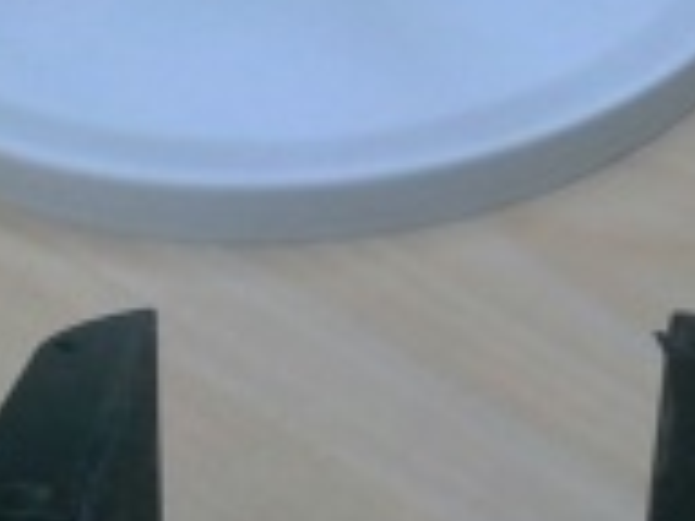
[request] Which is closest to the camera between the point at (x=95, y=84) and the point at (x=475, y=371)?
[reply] The point at (x=475, y=371).
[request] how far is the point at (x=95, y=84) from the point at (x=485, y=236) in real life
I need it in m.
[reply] 0.071 metres.
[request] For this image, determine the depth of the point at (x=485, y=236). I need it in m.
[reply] 0.192 metres.
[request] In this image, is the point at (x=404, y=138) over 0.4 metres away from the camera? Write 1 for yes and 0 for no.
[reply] 0
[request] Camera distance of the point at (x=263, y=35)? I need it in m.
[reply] 0.211 metres.
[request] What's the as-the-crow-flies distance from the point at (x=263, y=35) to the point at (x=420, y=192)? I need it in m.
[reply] 0.045 metres.
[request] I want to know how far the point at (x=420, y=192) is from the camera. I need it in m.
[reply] 0.189 metres.
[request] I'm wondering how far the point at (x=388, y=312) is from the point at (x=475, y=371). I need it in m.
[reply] 0.017 metres.
